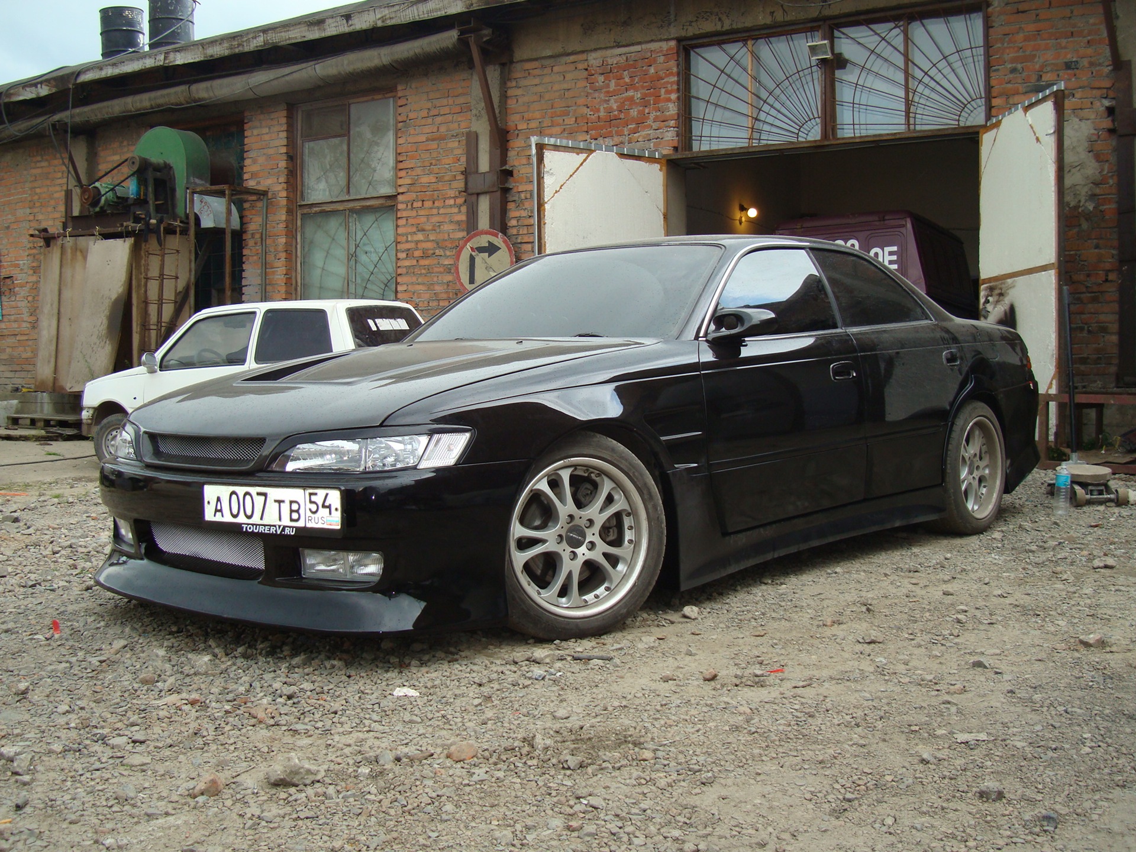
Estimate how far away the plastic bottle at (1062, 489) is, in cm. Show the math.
Edges: (1064, 463), (1060, 515)
True size ~ 30.0 cm
Size in the image = sqrt((1064 - 1060)**2 + (515 - 463)**2) = 52 px
Focal length ~ 1040 px
Depth = focal length * true size / size in the image = 1040 * 30.0 / 52 = 600.0 cm
